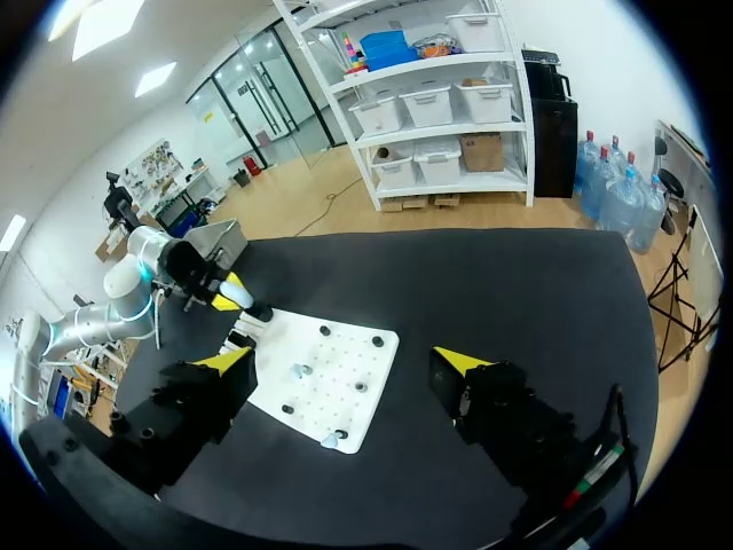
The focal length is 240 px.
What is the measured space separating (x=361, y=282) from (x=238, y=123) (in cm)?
472.6

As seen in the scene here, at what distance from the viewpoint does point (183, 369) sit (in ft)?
0.210

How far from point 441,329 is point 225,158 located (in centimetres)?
560.8

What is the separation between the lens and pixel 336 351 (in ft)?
0.993

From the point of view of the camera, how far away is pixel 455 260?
1.096 feet

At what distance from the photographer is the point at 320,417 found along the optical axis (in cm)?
24.6

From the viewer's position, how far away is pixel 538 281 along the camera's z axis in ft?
0.827

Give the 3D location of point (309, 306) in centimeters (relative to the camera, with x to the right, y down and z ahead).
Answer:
(-6.8, 6.3, 38.3)

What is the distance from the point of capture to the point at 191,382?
0.057 meters

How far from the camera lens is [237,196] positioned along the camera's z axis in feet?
12.446

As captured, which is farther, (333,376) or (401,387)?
(333,376)

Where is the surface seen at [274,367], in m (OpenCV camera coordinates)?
(-0.112, 0.145, 0.318)

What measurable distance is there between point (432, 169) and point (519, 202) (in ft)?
2.169

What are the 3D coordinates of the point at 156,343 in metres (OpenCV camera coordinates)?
(-0.551, 0.214, 0.493)

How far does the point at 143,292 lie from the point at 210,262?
0.187 metres

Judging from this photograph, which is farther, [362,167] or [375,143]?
[362,167]

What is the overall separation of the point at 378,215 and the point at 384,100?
867mm

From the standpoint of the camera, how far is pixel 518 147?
1369 millimetres

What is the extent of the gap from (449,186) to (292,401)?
155.6 cm

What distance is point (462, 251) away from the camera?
33.9 centimetres

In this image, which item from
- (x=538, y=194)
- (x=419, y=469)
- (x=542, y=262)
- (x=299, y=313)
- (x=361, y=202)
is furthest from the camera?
(x=361, y=202)

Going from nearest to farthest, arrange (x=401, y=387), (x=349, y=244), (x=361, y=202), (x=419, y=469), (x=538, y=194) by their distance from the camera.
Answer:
(x=419, y=469) → (x=401, y=387) → (x=349, y=244) → (x=538, y=194) → (x=361, y=202)

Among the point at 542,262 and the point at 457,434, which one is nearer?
the point at 457,434
